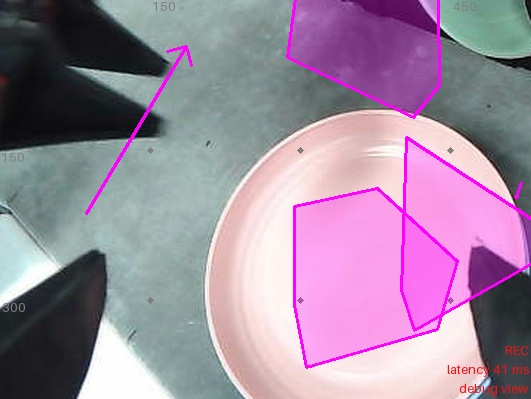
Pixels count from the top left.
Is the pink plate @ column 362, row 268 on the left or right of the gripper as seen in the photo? right
